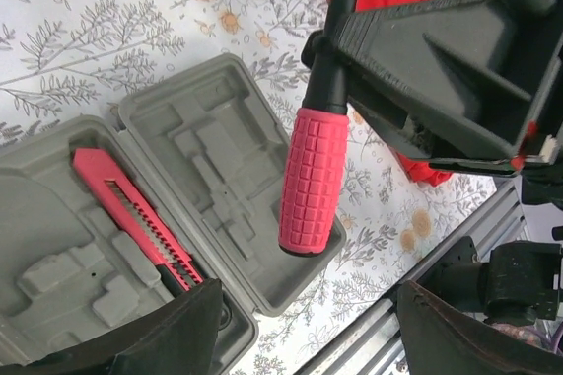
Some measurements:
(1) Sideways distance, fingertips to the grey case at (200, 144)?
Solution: left: 89 millimeters
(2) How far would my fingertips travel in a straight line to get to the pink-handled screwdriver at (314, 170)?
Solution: 45 millimeters
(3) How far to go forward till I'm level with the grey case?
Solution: 171 millimeters
